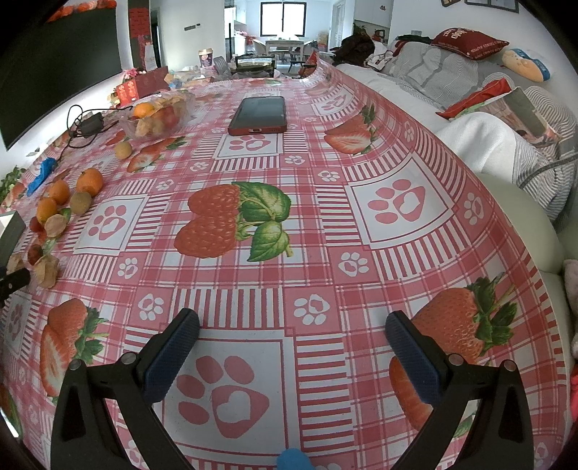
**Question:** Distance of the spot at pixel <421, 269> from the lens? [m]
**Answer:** About 0.122 metres

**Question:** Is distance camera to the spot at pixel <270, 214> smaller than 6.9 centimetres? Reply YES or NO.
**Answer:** NO

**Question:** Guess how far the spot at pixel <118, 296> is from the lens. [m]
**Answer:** About 0.115 metres

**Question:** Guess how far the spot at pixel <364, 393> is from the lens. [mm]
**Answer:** About 88 millimetres

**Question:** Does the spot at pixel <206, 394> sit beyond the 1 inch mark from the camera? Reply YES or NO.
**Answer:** YES

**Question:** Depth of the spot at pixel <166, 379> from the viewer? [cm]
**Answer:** About 6.6 centimetres

